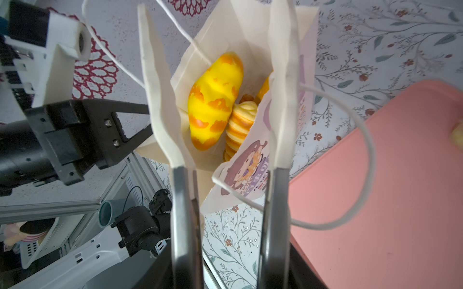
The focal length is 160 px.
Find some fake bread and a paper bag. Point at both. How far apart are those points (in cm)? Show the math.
Fake bread: pixel (213, 100), depth ~ 20.8 cm
Paper bag: pixel (251, 37), depth ~ 21.5 cm
Gap across the image ~ 9.4 cm
Depth gap = 21.5 - 20.8 = 0.7 cm
Total distance = sqrt(gap across the image**2 + depth gap**2) = sqrt(9.4**2 + 0.7**2) = 9.4 cm
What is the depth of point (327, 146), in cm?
34.8
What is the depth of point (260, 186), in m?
0.321
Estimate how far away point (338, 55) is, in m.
0.378
